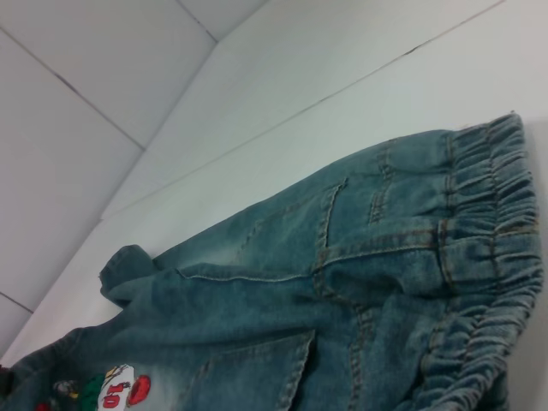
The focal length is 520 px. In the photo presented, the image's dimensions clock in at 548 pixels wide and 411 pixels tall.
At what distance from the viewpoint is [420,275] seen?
25.3 cm

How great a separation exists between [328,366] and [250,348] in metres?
0.077

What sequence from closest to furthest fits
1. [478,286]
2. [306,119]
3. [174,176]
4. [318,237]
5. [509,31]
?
[478,286] < [318,237] < [509,31] < [306,119] < [174,176]

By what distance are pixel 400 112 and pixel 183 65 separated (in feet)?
2.839

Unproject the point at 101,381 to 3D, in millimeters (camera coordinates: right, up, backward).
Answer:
(-166, -163, -488)

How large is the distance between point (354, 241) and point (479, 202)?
67mm

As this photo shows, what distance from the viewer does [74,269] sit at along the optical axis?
0.865 m

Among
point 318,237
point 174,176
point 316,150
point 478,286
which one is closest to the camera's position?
point 478,286

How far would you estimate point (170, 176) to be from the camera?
817 mm

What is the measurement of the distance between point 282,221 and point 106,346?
0.814ft

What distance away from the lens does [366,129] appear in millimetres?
451

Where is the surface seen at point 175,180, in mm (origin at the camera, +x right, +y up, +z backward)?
(-158, 41, -789)

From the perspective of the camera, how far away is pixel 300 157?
1.678 feet

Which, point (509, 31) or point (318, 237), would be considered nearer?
point (318, 237)

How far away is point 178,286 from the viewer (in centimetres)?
42.5

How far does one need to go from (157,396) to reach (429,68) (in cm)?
34.6

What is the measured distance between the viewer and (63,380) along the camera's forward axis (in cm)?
53.3

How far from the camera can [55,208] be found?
3.107ft

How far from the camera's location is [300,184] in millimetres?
441

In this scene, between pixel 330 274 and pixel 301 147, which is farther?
pixel 301 147

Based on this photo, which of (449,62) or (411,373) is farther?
(449,62)

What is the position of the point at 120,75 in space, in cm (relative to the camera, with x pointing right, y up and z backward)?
(-32.8, 27.1, -107.8)

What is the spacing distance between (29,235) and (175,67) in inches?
19.48
